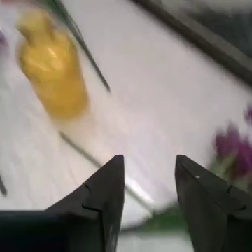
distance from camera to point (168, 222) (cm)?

roughly 23.5 centimetres

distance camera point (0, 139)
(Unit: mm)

roughly 289 millimetres

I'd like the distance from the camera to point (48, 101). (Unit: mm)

roughly 280 millimetres

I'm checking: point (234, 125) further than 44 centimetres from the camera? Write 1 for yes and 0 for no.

0

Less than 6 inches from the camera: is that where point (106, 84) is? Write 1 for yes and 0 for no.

0

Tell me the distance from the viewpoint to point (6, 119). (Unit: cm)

roughly 30.4 centimetres

